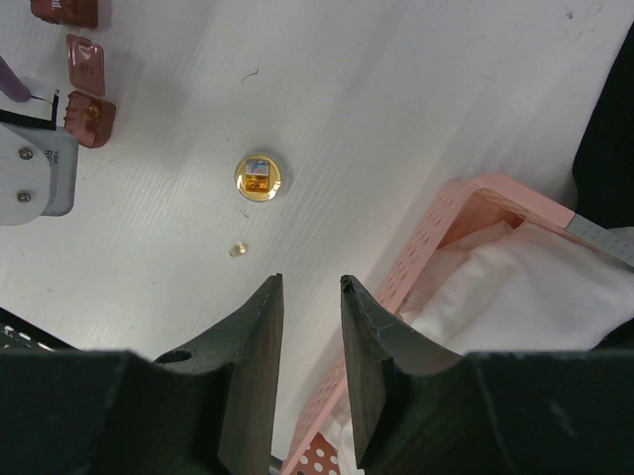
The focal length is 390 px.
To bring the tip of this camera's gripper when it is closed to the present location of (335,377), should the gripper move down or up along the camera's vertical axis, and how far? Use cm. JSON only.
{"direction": "down", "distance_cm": 9.6}

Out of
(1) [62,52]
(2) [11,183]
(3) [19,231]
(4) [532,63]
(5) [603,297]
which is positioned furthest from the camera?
(3) [19,231]

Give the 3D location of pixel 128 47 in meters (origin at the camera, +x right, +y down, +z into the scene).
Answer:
(-0.149, -0.150, 0.302)

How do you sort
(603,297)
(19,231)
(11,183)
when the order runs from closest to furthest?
1. (11,183)
2. (603,297)
3. (19,231)

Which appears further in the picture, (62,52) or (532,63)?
(62,52)

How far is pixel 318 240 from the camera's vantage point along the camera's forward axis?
0.327 meters

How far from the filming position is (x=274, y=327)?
0.371 feet

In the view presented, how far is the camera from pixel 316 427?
10.99 inches

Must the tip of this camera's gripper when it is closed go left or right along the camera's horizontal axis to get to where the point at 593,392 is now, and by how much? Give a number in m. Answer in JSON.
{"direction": "right", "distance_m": 0.025}

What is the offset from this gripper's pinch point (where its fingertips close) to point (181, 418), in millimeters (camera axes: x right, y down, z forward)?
(-14, 4, -105)

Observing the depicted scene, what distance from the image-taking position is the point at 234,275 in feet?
1.121

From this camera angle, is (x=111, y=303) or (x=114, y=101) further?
(x=111, y=303)

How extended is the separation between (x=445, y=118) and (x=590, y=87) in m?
0.106

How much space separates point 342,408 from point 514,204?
0.691ft

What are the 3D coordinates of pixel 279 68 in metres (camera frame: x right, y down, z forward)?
(-0.028, -0.131, 0.296)

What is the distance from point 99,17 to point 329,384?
346mm

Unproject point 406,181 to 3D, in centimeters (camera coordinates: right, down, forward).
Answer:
(7.2, -4.6, 30.9)

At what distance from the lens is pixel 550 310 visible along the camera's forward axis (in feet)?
0.724

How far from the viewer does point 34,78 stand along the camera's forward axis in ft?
1.027

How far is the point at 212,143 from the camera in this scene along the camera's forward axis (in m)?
0.315

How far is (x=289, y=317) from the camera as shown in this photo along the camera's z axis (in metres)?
0.347

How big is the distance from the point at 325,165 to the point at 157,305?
0.201 metres

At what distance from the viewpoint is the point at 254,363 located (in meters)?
0.075

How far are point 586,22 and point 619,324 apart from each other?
209mm

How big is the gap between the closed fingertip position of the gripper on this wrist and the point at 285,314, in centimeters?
20.5

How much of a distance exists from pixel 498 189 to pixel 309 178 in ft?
0.477

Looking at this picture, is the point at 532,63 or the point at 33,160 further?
the point at 532,63
